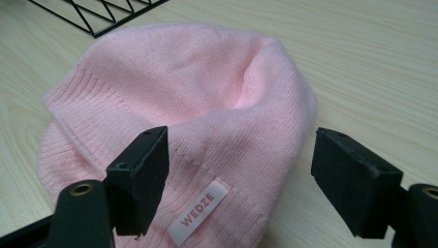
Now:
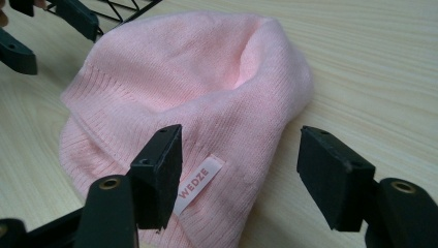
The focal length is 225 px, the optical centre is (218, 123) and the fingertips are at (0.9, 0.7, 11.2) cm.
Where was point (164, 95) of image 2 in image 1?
[164, 108]
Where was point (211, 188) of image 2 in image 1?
[216, 215]
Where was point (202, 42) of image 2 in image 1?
[208, 57]
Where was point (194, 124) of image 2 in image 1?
[202, 145]
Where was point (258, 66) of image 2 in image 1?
[264, 87]
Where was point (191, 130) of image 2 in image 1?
[198, 151]
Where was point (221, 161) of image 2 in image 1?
[227, 185]
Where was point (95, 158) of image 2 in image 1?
[80, 171]
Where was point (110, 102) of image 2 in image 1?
[101, 110]
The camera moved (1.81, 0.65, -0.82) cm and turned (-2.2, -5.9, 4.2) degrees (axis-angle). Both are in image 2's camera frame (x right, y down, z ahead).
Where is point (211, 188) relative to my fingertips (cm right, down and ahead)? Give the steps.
In image 1: (216, 215)
Lens distortion: small
Without the rotation = (216, 215) rotated by (2.2, 5.9, -4.2) degrees = (245, 205)
Parallax in x = 245 - 211 = 34 px
Pixels from centre = 245 - 218 = 27 px
Depth = (focal length × move right - pixels from centre × move ahead) / parallax = (225 × 1.81 - 27 × (-0.82)) / 34 = (407.25 - (-22.14)) / 34 = 429.39 / 34 = 12.6 cm
Right of the camera = (x - centre x) × depth / focal length = (211 - 218) × 12.6 / 225 = -0.4 cm
Down from the camera = (y - centre y) × depth / focal length = (188 - 123) × 12.6 / 225 = 3.6 cm
From the fingertips = (right, down, depth) - fingertips = (-0.4, 3.6, 12.6) - (0.9, 0.7, 11.2) = (-1.3, 2.9, 1.4) cm
Would closing now pinch that exact spot? no
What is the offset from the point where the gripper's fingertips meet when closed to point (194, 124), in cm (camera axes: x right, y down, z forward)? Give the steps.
In image 1: (202, 145)
Lens distortion: small
Without the rotation = (202, 145) rotated by (2.2, 5.9, -4.2) degrees = (227, 137)
Parallax in x = 227 - 194 = 33 px
Pixels from centre = 227 - 218 = 9 px
Depth = (focal length × move right - pixels from centre × move ahead) / parallax = (225 × 1.81 - 9 × (-0.82)) / 33 = (407.25 - (-7.38)) / 33 = 414.63 / 33 = 12.6 cm
Right of the camera = (x - centre x) × depth / focal length = (194 - 218) × 12.6 / 225 = -1.3 cm
Down from the camera = (y - centre y) × depth / focal length = (124 - 123) × 12.6 / 225 = 0.1 cm
From the fingertips = (right, down, depth) - fingertips = (-1.3, 0.1, 12.6) - (0.9, 0.7, 11.2) = (-2.2, -0.6, 1.4) cm
Would closing now pinch that exact spot? maybe
